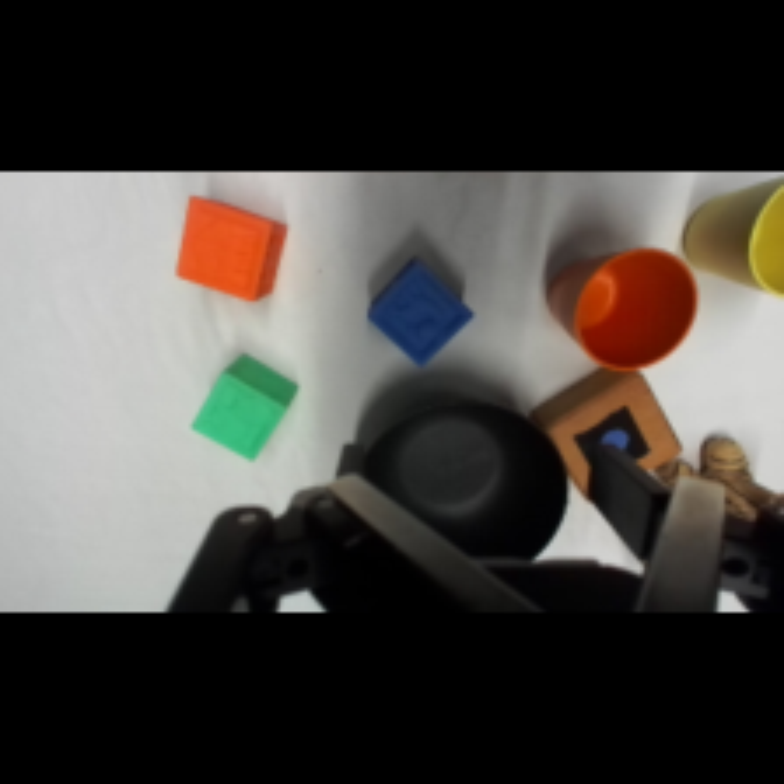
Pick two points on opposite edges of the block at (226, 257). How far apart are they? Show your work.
True size ≈ 5.6 cm
Edges: (216, 290), (243, 210)
Size in pixels = √((243 − 216)² + (290 − 210)²) = 84 px
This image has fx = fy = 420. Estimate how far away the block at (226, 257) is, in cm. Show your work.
Depth = focal length × true size ÷ size in pixels = 420 × 5.6 ÷ 84 = 28.0 cm
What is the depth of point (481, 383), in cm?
37.3
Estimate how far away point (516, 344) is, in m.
0.362
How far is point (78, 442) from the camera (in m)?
0.387
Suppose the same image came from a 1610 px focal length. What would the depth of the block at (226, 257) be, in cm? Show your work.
Depth = focal length × true size ÷ size in pixels = 1610 × 5.6 ÷ 84 = 107.3 cm
